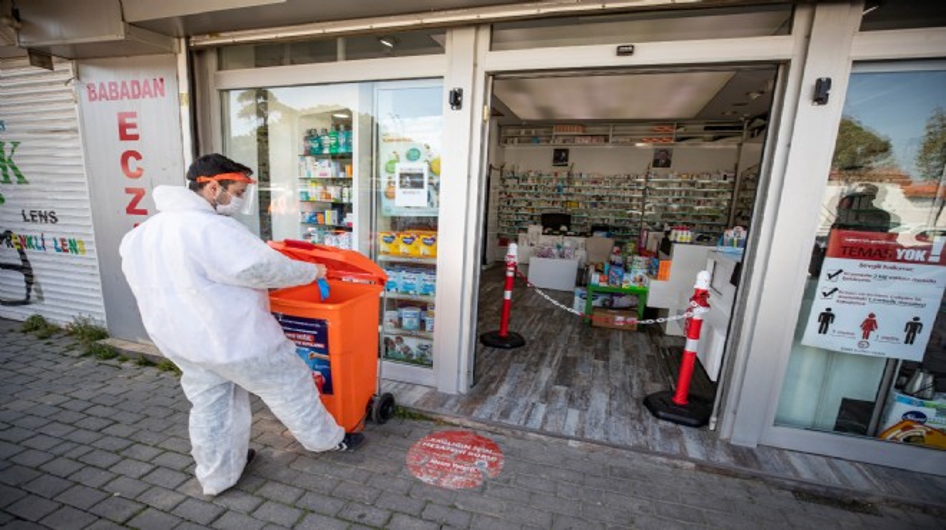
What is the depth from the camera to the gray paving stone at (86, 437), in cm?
268.6
